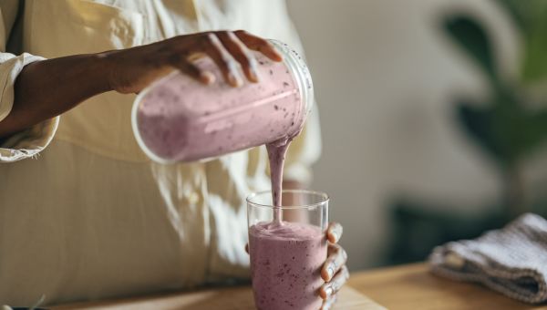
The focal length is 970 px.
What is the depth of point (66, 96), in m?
0.839
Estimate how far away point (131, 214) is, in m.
1.007
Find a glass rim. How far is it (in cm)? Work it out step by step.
Pixel: (289, 206)
Opposite edges: (245, 200), (329, 199)
Span in the image = √((329 - 245)² + (200 - 199)²) = 84 px
Real span ≈ 8.0 cm
Depth = focal length · real span / span in the image = 970 · 8.0 / 84 = 92.4 cm
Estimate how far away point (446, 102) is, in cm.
203.0
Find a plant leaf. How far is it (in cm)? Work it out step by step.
Pixel: (472, 41)
Opposite edges: (452, 15), (496, 79)
Span in the image = √((496 - 452)² + (79 - 15)²) = 78 px
Real span ≈ 15.0 cm
Depth = focal length · real span / span in the image = 970 · 15.0 / 78 = 186.5 cm
